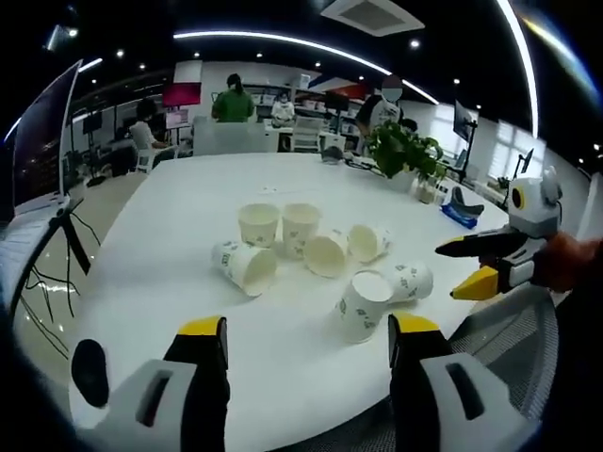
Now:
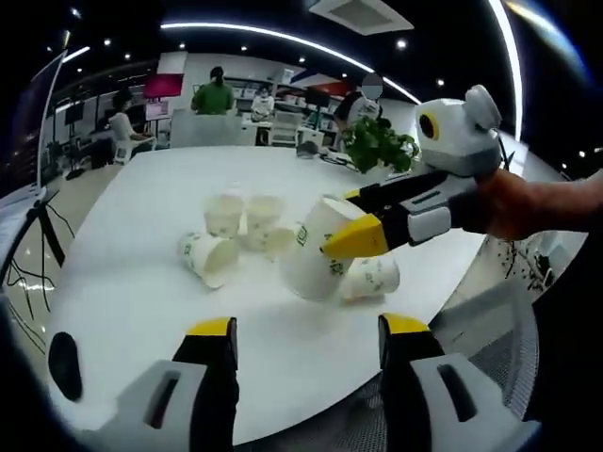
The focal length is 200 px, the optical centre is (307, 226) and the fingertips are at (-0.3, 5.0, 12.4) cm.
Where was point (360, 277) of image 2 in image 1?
[395, 283]
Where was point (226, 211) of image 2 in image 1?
[262, 220]
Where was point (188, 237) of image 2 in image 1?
[225, 247]
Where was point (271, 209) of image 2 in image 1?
[308, 217]
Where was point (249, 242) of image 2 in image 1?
[286, 250]
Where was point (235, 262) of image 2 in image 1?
[273, 271]
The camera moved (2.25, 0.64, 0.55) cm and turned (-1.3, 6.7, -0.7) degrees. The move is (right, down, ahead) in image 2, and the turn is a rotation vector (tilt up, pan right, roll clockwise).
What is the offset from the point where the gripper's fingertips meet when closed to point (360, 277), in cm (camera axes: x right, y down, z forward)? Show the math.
Match in image 1: (395, 283)
Lens distortion: small
Without the rotation = (395, 283) rotated by (1.3, -6.7, 0.7) degrees = (367, 277)
Parallax in x = 367 - 360 = 7 px, too small to triangulate
Depth by eye: about 28.5 cm
Right of the camera: about 8.0 cm
Down from the camera: about 7.6 cm
From the fingertips = (right, down, depth) - fingertips = (8.0, 7.6, 28.5) - (-0.3, 5.0, 12.4) = (8.3, 2.6, 16.1) cm
Between the fingers? no
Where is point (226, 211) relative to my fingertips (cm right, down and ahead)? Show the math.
Match in image 1: (262, 220)
Lens distortion: too large to triangulate
Depth by eye: about 30.7 cm
Right of the camera: about -13.2 cm
Down from the camera: about -2.5 cm
From the fingertips = (right, down, depth) - fingertips = (-13.2, -2.5, 30.7) - (-0.3, 5.0, 12.4) = (-12.9, -7.5, 18.3) cm
Between the fingers? no
